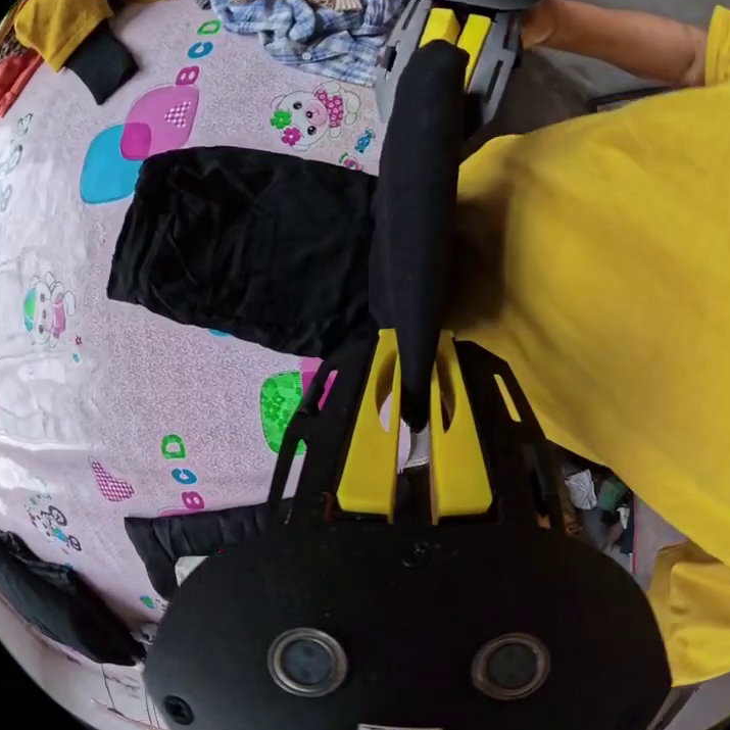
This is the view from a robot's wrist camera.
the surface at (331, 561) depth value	5.0cm.
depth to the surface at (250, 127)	27.5cm.
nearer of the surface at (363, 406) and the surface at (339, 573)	The surface at (339, 573).
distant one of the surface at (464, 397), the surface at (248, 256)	The surface at (248, 256).
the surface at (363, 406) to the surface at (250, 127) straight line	39.3cm.
